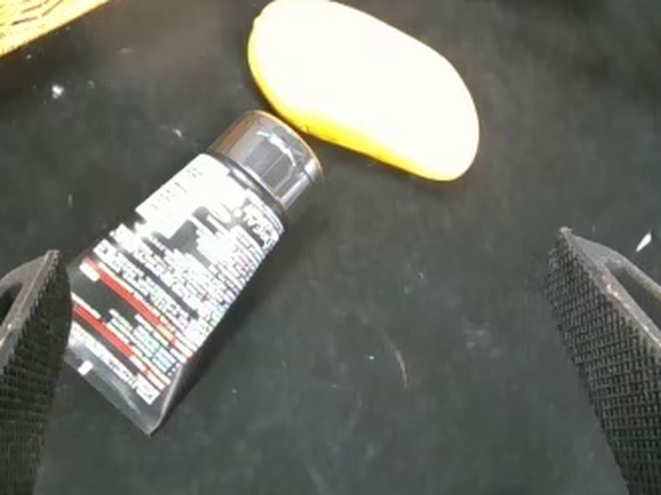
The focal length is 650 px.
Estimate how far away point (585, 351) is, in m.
0.112
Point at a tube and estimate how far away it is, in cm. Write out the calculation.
Location: (159, 279)
Endpoints: (90, 384), (265, 115)
Span in pixels = sqrt((265 - 90)^2 + (384 - 115)^2) = 321 px
True span ≈ 13.0 cm
Distance from the camera = focal length * true span / span in pixels = 650 * 13.0 / 321 = 26.3 cm
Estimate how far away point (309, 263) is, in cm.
29.9
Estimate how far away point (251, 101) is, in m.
0.318
